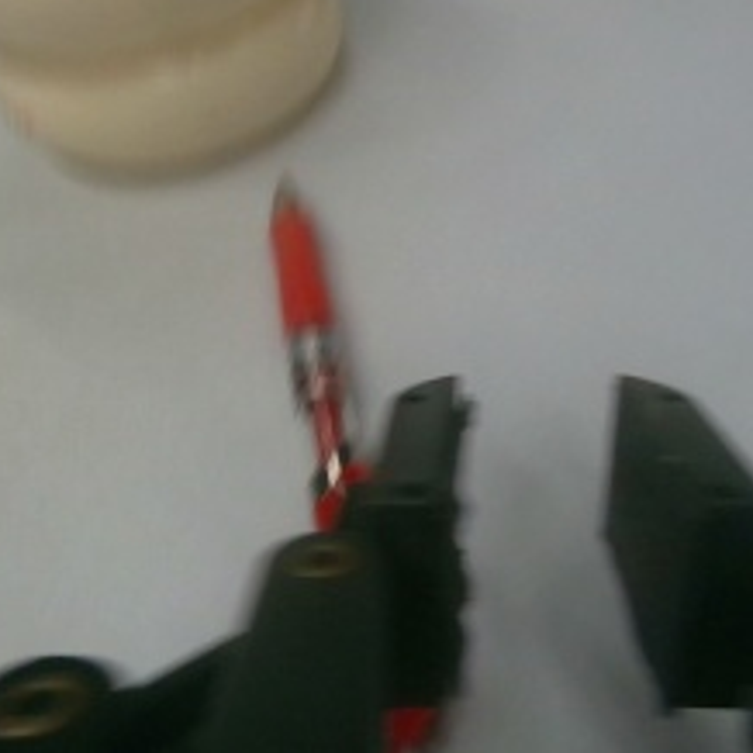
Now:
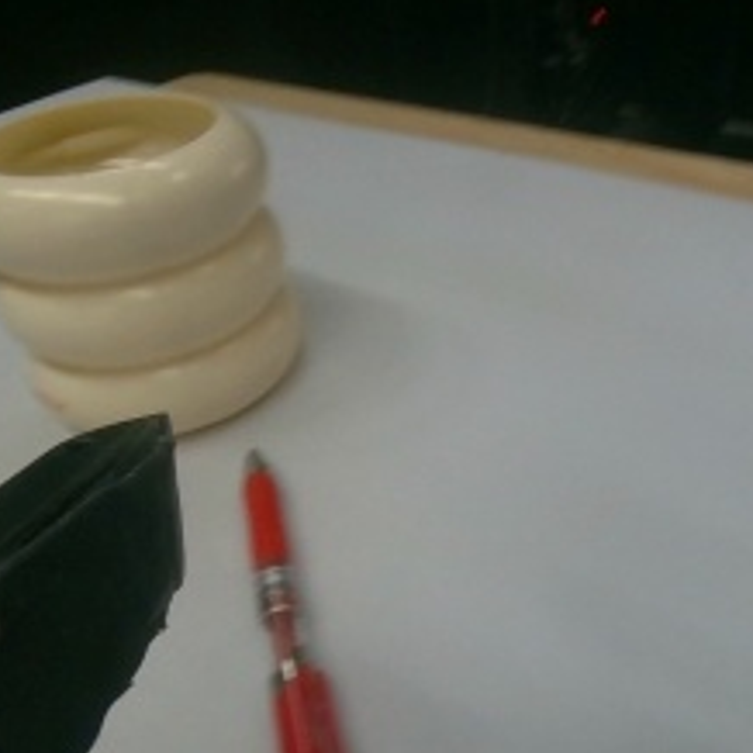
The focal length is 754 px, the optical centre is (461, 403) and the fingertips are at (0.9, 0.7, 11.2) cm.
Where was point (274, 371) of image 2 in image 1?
[308, 78]
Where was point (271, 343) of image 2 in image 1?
[301, 40]
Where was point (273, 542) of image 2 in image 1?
[309, 299]
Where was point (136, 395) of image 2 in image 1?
[128, 110]
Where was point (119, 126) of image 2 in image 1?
out of view
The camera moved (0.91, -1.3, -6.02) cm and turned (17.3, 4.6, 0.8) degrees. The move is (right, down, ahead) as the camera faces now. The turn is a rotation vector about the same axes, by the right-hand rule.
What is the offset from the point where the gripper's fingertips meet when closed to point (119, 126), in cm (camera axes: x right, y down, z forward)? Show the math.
In image 1: out of view, so can't triangulate
Estimated depth ≈ 28.4 cm
Right of the camera ≈ -13.0 cm
Down from the camera ≈ -10.6 cm
Offset = (right, down, depth) − fingertips = (-13.0, -10.6, 28.4) − (0.9, 0.7, 11.2) = (-13.9, -11.3, 17.2) cm
Between the fingers? no
